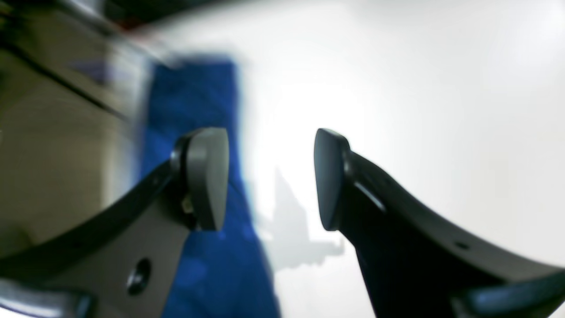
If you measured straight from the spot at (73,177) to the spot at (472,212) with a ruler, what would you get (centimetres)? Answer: ~151cm
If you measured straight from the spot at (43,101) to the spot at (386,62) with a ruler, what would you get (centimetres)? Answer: ~176cm
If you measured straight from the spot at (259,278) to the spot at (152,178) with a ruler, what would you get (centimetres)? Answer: ~18cm
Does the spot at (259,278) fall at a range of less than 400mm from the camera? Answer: yes
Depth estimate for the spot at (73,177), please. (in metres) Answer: ~1.16m
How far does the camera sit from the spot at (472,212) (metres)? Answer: ~0.21m
